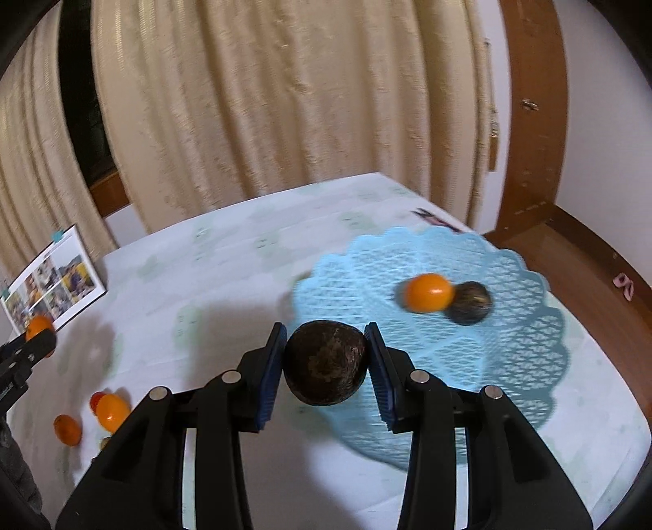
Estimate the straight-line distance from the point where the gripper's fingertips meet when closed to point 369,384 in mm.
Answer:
65

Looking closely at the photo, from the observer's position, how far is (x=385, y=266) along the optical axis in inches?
9.41

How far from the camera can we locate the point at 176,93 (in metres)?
0.384

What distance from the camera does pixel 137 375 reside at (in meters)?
0.200

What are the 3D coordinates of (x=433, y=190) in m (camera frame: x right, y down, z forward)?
(0.399, -0.279, 0.819)

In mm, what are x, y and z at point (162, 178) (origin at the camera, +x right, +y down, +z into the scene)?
(-443, -246, 557)

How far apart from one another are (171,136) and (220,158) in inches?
6.65

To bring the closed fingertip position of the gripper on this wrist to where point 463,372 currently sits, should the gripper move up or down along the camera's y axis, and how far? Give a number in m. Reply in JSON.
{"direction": "down", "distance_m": 0.047}

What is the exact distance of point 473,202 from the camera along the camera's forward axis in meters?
0.829

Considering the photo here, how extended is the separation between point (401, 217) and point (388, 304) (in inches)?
7.02

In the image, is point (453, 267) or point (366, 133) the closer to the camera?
point (453, 267)

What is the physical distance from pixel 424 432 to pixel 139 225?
87.8 cm

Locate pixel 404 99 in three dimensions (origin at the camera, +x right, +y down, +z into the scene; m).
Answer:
(0.245, -0.509, 0.606)

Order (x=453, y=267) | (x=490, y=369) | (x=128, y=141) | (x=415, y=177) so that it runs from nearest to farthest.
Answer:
(x=490, y=369), (x=453, y=267), (x=128, y=141), (x=415, y=177)

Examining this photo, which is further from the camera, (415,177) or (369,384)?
(415,177)

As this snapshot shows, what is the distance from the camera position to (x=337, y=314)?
21.0 centimetres

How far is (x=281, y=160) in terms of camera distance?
675 millimetres

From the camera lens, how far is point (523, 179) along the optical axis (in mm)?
1123

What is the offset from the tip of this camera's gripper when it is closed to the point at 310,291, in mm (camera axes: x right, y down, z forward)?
(-11, -18, 67)

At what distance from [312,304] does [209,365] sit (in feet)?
0.394

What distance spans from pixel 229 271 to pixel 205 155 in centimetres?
45.7

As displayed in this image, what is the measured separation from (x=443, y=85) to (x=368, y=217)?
2.067 feet

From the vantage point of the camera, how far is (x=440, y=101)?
0.617m

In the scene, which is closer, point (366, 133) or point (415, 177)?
point (366, 133)

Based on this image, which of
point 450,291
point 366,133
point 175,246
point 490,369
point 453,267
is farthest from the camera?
point 366,133

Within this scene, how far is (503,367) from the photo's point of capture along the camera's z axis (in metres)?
0.150

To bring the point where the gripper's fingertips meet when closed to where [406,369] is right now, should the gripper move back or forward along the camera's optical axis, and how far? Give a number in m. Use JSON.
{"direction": "back", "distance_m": 0.048}
